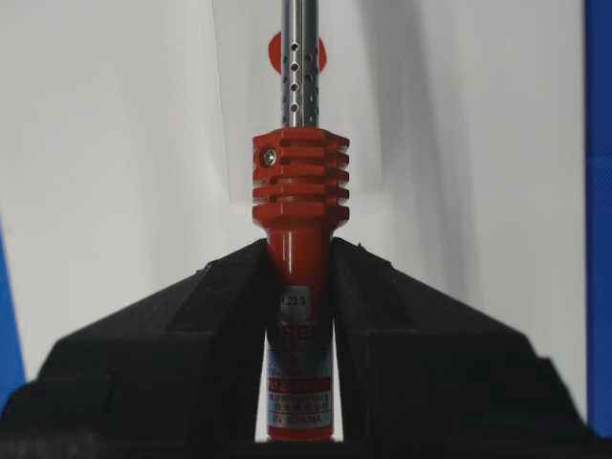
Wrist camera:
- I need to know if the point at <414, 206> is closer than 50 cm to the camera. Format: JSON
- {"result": true}
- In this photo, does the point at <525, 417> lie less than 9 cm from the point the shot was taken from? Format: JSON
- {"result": true}
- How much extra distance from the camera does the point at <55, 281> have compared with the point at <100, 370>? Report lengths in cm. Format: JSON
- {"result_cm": 16.0}
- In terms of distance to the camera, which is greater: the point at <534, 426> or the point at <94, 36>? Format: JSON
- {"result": "point at <94, 36>"}
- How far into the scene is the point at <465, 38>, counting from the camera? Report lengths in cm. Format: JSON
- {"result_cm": 23.0}
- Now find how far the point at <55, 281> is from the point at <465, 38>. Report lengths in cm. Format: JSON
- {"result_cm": 17.7}
